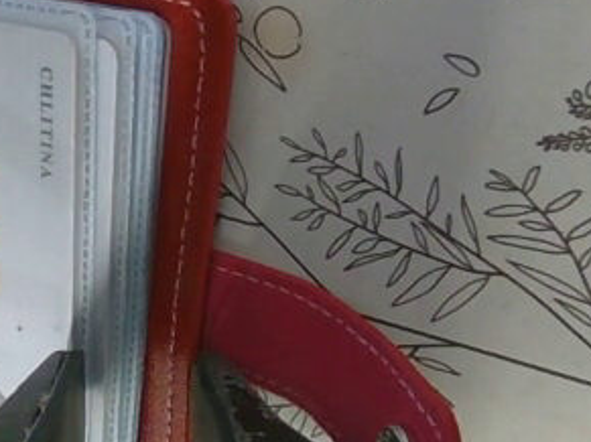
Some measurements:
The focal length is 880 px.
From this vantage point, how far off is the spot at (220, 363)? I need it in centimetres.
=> About 13.2 cm.
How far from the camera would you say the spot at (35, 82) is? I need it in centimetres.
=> The spot at (35, 82) sits about 13.6 cm away.
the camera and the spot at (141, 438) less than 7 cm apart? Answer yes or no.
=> No.
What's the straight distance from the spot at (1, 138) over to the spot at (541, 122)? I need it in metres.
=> Estimated: 0.083 m.
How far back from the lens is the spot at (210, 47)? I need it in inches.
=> The camera is 5.1 in from the spot at (210, 47).
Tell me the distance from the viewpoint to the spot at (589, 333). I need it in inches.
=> The camera is 4.9 in from the spot at (589, 333).
